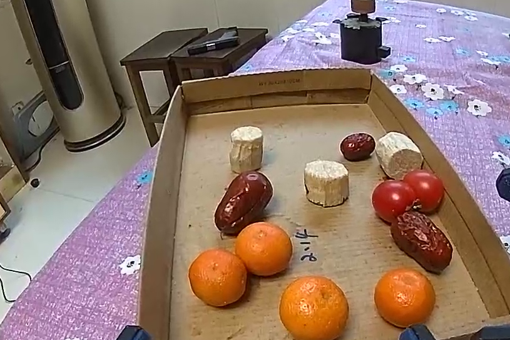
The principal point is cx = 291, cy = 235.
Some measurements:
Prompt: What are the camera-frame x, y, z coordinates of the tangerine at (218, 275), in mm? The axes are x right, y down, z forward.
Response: (-30, 26, 206)

